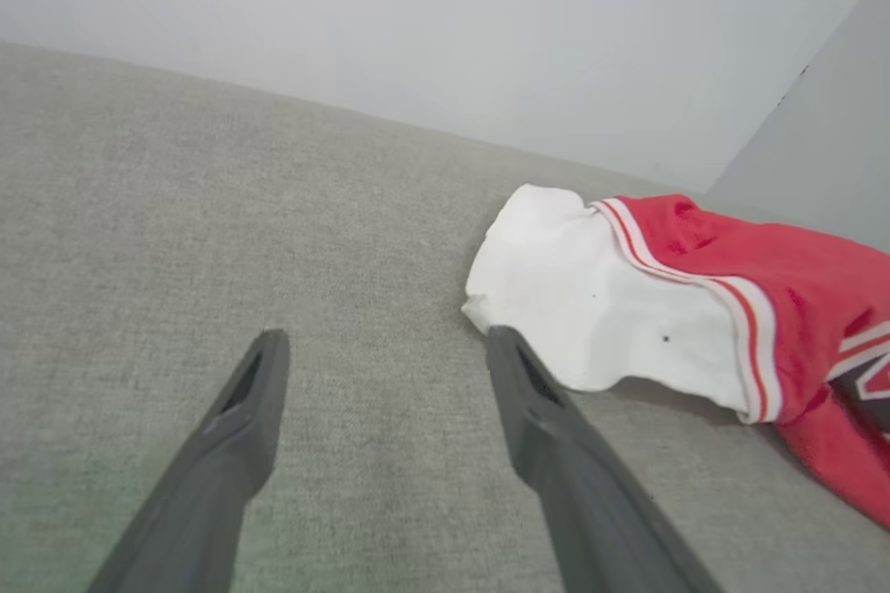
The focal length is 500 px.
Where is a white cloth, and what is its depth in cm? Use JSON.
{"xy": [615, 323], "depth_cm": 19.5}
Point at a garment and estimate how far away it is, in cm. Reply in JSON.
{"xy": [879, 355], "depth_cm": 20.5}
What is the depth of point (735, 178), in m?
0.68
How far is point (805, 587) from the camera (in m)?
0.16
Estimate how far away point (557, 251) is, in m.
0.22
